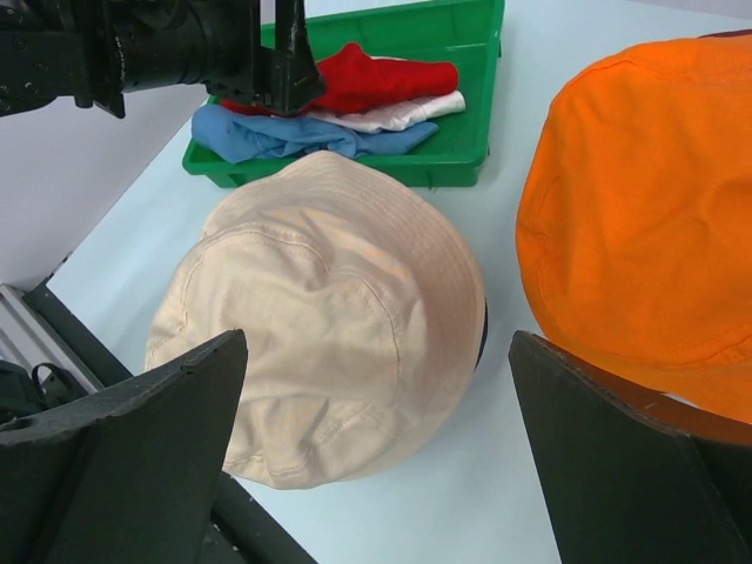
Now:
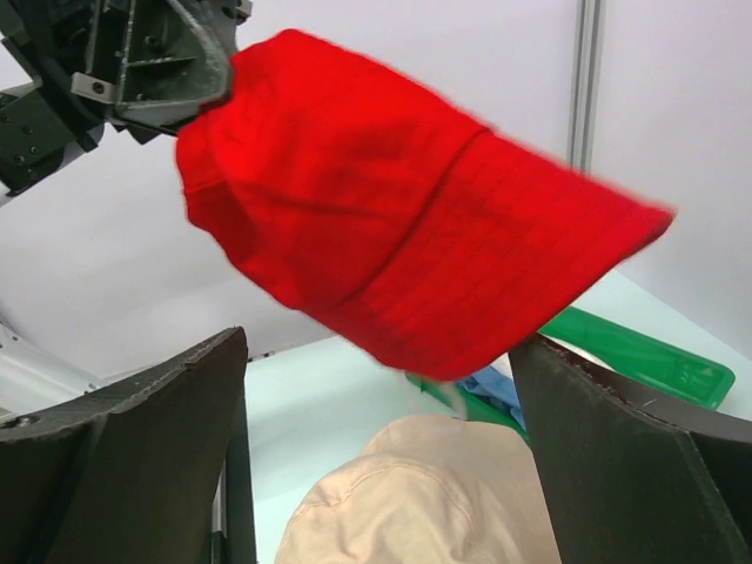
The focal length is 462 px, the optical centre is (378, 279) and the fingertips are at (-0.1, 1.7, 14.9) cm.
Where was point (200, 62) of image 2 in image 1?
out of view
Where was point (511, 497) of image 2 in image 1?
[347, 207]
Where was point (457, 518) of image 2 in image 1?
[297, 254]
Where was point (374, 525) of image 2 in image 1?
[218, 317]
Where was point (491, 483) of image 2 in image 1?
[318, 205]
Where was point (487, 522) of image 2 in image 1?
[331, 240]
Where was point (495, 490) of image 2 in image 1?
[326, 209]
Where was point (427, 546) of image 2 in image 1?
[282, 300]
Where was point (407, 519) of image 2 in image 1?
[247, 289]
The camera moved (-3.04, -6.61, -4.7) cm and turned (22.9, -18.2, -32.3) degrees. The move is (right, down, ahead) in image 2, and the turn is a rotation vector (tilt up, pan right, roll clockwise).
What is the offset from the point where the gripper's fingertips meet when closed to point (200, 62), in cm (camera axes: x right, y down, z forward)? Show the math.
Same point in image 1: out of view, so can't triangulate
Depth: about 20.8 cm
Right of the camera = (x - centre x) * depth / focal length = (200 - 378) * 20.8 / 462 = -8.0 cm
Down from the camera = (y - centre y) * depth / focal length = (62 - 279) * 20.8 / 462 = -9.8 cm
Offset = (right, down, depth) - fingertips = (-8.0, -9.8, 20.8) - (-0.1, 1.7, 14.9) = (-7.9, -11.5, 5.9) cm
If I closed now, would that point be between the fingertips? no
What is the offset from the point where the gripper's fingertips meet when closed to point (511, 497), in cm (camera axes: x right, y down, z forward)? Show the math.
Same point in image 1: (347, 207)
Lens distortion: small
Corrected for the turn = (347, 207) rotated by (-22.9, 18.2, 32.3) degrees = (483, 424)
Parallax in y = 424 - 497 = -73 px
Pixels from centre = 424 - 279 = 145 px
Depth = (focal length * move down - pixels from centre * move ahead) / parallax = (462 * (-6.61) - 145 * (-4.7)) / (-73) = (-3053.82 - (-681.5)) / (-73) = -2372.32 / (-73) = 32.5 cm
Right of the camera: about 9.5 cm
Down from the camera: about 15.6 cm
Offset = (right, down, depth) - fingertips = (9.5, 15.6, 32.5) - (-0.1, 1.7, 14.9) = (9.6, 13.9, 17.6) cm
If I closed now, would that point be between the fingertips? no
